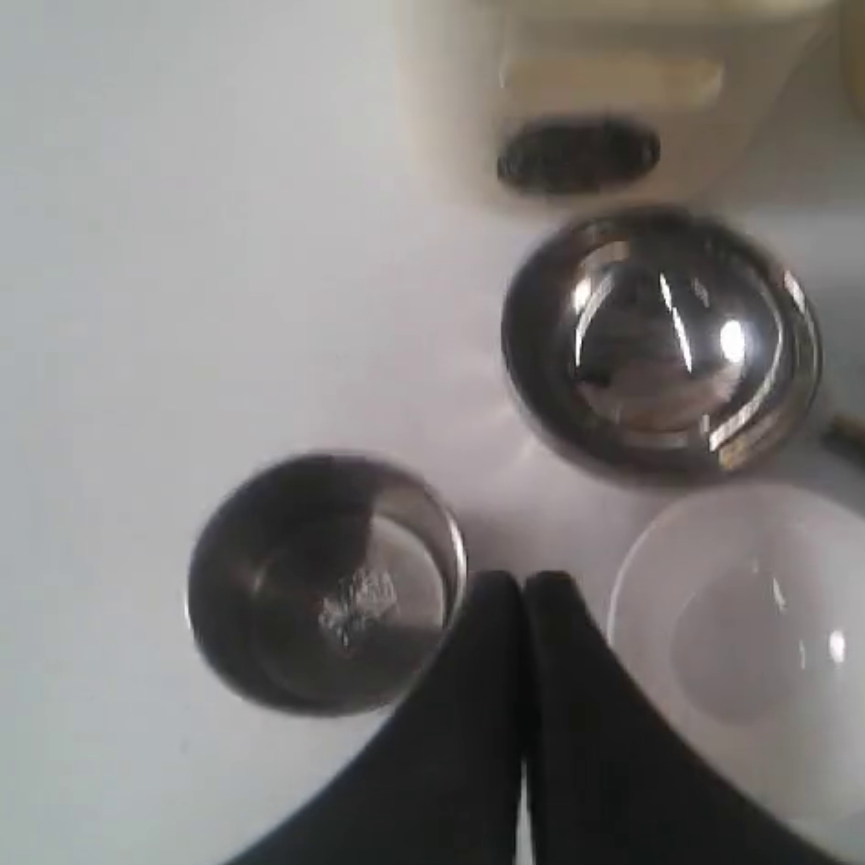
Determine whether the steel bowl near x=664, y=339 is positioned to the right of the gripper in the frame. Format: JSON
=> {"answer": true}
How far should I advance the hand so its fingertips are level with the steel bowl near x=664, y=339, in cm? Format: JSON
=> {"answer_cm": 24.2}
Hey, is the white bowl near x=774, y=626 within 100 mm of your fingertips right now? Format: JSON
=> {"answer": false}
